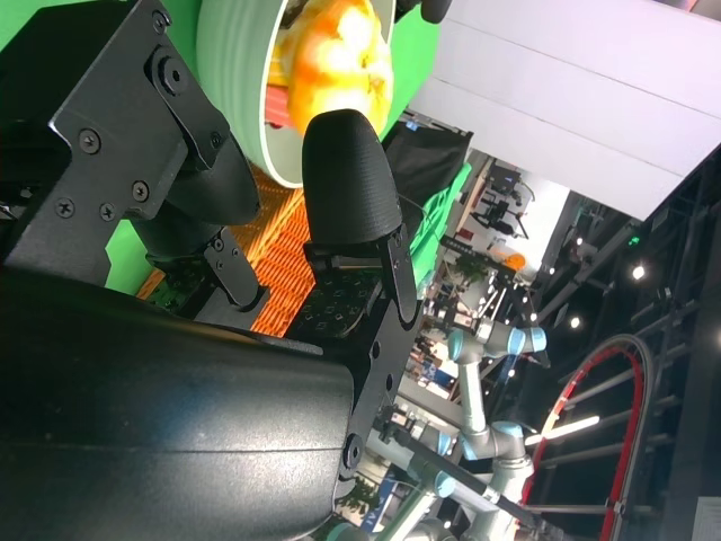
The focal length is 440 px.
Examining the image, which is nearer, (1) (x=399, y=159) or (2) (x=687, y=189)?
(1) (x=399, y=159)

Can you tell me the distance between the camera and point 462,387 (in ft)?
5.304

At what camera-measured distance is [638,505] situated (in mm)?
3719

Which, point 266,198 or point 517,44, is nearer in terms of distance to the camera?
point 266,198

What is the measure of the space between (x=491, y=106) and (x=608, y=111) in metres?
0.645

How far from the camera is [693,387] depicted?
3.639 metres

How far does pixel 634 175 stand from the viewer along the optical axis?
2.579m

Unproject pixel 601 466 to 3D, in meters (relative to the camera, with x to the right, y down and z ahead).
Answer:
(2.419, 2.029, 4.461)

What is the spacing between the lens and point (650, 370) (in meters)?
4.278

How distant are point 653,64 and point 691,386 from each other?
9.488 ft

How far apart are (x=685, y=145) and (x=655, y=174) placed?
0.235m

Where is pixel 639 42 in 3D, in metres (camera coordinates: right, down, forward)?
(1.256, -1.046, 1.990)

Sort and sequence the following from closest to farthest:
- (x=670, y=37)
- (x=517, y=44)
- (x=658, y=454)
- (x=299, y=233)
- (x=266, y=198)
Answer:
(x=266, y=198) < (x=299, y=233) < (x=670, y=37) < (x=517, y=44) < (x=658, y=454)

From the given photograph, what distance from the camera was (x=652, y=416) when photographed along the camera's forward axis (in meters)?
4.039

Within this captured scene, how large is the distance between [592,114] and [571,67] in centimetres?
31.2

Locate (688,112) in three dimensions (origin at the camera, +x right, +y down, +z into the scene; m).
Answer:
(1.605, -0.783, 2.151)

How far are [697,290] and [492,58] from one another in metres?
3.597

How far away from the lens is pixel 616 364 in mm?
5104

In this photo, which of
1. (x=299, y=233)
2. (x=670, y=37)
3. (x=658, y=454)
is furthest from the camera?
(x=658, y=454)

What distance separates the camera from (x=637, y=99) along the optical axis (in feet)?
7.267

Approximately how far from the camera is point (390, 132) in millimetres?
1298

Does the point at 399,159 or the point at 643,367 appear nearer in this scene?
the point at 399,159

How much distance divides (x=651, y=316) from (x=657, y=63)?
3598 millimetres
